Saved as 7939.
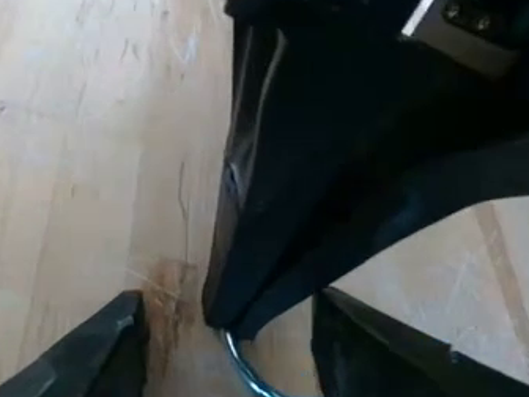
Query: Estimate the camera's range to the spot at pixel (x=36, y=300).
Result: Around 3.6 in.
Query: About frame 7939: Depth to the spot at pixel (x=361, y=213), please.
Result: Around 3.5 in.
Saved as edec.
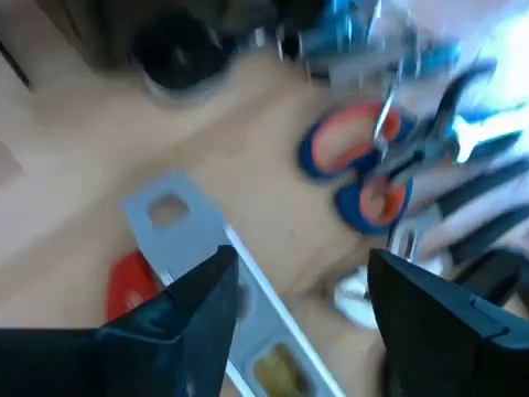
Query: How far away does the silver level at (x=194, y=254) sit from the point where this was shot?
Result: Around 6.3 in.
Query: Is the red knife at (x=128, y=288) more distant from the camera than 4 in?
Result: Yep.
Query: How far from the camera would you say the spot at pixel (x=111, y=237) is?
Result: Around 6.8 in.
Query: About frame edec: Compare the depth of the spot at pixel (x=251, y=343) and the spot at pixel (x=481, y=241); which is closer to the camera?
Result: The spot at pixel (x=251, y=343).
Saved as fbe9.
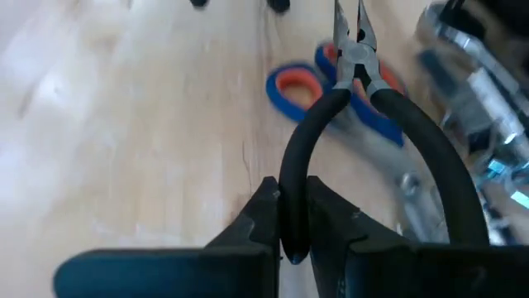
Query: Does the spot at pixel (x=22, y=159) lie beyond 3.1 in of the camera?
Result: Yep.
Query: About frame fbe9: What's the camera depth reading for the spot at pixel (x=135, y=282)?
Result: Around 1.4 in.
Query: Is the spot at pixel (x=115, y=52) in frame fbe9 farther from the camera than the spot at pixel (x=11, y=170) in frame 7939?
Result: Yep.
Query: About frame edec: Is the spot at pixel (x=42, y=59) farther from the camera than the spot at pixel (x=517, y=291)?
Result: Nope.
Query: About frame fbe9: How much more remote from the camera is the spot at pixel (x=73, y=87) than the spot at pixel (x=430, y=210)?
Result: Around 2.3 in.
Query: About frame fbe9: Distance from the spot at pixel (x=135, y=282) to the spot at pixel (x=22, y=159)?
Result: Around 6.7 in.
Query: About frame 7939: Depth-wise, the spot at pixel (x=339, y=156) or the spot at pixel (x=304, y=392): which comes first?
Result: The spot at pixel (x=339, y=156).
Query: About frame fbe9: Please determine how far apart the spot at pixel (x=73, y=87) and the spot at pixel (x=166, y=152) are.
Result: Around 3.9 in.
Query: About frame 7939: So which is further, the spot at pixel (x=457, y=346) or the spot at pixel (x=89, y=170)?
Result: The spot at pixel (x=457, y=346).
